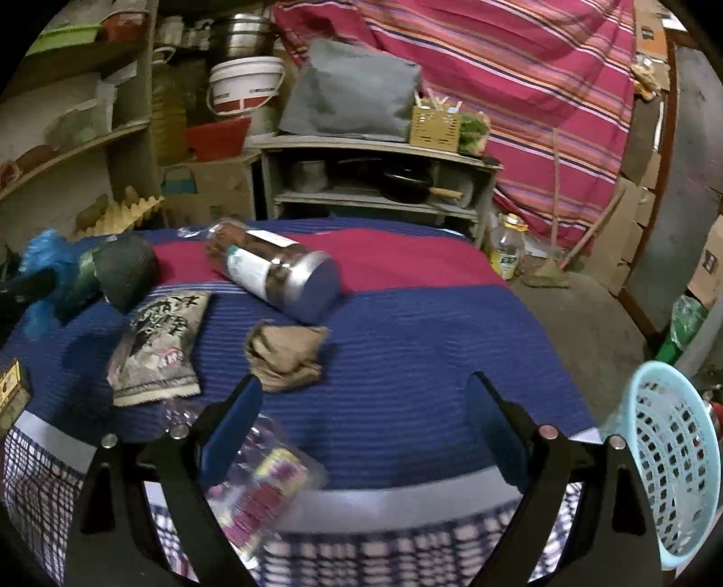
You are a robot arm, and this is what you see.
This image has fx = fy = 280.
Question: How far away from the viewer does the point at (301, 329) sit?
Answer: around 176 mm

Question: In this picture, how far from the camera is the point at (279, 385)?
Answer: around 165 mm

Question: Estimate the camera's range to the point at (308, 266).
Answer: around 199 mm

Question: What's the distance from my viewpoint to the point at (412, 282)?
Answer: around 265 mm

Question: What's the distance to the point at (471, 201) from the camera position?
Answer: around 873 mm

Question: Where along the depth axis is the point at (251, 435), counting from the camera?
Answer: around 138 mm

Question: From where this photo was taken, how far away is the point at (403, 511)?
Answer: around 116 mm

Question: How far off is the point at (301, 329) from the point at (251, 435)?
Answer: around 75 mm

